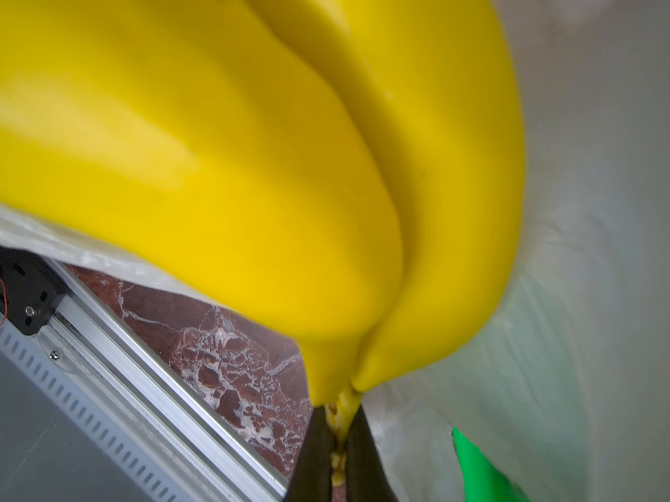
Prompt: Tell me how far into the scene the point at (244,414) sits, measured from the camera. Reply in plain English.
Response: The point at (244,414) has a depth from the camera of 28.1 cm.

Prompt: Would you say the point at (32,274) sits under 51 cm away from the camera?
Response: yes

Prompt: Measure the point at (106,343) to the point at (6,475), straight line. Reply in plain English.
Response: Going straight from the point at (106,343) to the point at (6,475) covers 22.8 cm.

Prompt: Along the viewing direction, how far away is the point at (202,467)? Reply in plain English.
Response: The range from the camera to the point at (202,467) is 29.8 cm.

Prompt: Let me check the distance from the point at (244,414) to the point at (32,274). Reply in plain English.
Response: Taking depth into account, the point at (244,414) and the point at (32,274) are 25.0 cm apart.

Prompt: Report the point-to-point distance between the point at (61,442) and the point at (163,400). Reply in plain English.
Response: The distance of the point at (61,442) from the point at (163,400) is about 14.4 cm.

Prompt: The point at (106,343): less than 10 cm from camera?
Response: no

